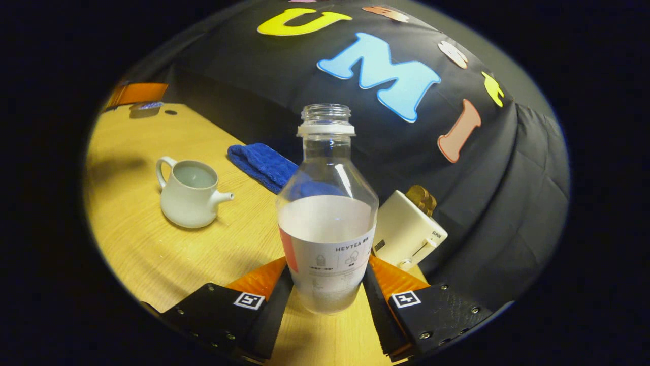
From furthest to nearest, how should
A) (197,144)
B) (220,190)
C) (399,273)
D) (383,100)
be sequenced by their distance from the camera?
1. (383,100)
2. (197,144)
3. (220,190)
4. (399,273)

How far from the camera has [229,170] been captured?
318mm

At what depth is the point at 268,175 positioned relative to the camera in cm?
34.3

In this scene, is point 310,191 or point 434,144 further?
point 434,144

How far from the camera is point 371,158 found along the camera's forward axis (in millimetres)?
457

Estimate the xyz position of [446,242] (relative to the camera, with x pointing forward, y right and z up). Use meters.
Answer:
(0.570, 0.574, -0.298)

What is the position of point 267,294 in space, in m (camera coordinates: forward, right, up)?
(0.068, -0.034, -0.070)

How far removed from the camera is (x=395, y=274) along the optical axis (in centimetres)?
8.9

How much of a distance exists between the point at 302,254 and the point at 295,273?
28 mm

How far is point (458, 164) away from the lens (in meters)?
0.464

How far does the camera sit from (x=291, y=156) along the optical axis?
1.503 feet

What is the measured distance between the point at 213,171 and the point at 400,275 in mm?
228

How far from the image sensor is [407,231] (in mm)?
285

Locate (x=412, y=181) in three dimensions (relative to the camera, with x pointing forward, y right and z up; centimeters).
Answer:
(48.5, 28.7, 2.3)

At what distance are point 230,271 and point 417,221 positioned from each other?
0.322m

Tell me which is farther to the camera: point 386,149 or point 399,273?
point 386,149

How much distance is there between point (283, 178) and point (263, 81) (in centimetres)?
35.0

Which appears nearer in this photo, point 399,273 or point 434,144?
point 399,273

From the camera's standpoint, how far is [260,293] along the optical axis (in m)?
0.069

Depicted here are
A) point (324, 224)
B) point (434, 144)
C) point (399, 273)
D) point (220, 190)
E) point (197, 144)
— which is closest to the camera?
point (324, 224)

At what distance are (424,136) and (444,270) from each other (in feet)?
2.166

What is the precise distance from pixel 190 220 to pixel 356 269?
0.181 meters

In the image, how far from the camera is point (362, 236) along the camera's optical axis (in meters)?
0.073
